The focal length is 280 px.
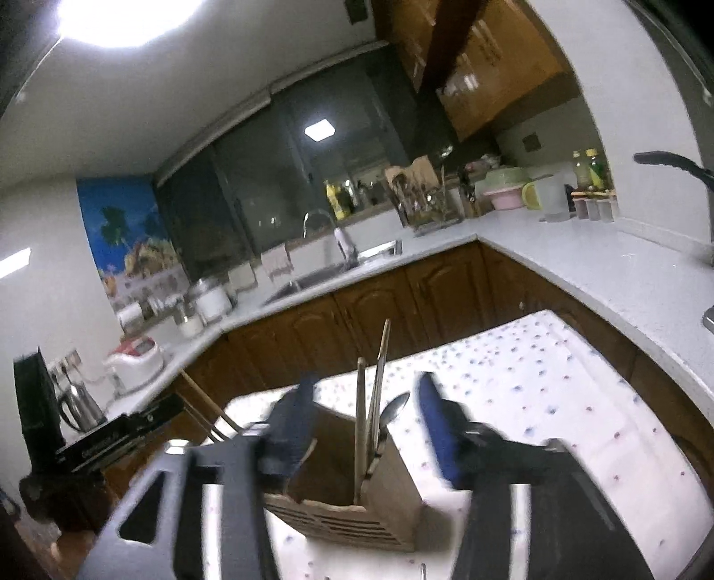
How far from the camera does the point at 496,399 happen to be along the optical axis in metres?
0.341

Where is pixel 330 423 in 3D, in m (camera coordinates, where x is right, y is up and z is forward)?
(-0.027, -0.099, 0.216)

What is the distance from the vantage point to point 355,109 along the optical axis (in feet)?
5.171

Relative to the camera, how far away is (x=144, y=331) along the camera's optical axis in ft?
4.478

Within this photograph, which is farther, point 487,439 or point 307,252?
point 307,252

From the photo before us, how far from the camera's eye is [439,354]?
0.508 metres

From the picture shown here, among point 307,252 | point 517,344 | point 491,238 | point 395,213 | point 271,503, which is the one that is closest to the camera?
point 271,503

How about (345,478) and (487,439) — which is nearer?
(487,439)

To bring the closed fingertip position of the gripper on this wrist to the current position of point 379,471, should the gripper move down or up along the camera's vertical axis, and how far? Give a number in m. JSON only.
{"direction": "down", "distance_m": 0.084}

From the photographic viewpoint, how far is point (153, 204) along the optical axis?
1784 mm

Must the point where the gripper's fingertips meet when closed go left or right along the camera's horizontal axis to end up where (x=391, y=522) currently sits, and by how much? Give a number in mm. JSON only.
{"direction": "right", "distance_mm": 21}

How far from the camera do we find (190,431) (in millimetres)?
990

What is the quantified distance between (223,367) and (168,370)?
35.9cm

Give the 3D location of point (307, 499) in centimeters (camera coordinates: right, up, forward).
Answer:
(-4.7, -16.5, 19.0)

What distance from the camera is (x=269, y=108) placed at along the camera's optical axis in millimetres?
1613

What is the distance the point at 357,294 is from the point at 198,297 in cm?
113.5

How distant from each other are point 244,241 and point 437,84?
1811 millimetres

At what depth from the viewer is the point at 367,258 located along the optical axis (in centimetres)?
149.7

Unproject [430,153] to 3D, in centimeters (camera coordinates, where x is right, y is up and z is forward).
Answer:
(45.2, 102.0, 159.8)

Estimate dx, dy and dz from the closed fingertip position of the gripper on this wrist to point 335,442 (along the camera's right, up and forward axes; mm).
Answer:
(-25, -84, 92)

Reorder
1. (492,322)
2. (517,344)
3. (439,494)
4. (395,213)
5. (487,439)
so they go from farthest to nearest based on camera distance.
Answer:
(395,213) > (492,322) > (517,344) > (439,494) > (487,439)

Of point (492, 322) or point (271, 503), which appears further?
point (492, 322)

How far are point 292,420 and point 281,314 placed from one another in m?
1.331

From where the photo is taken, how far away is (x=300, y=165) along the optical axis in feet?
5.740

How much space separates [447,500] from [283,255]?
1777mm

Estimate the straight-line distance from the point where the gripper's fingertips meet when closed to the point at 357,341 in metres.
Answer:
1.240

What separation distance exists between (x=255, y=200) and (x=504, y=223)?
5.676 ft
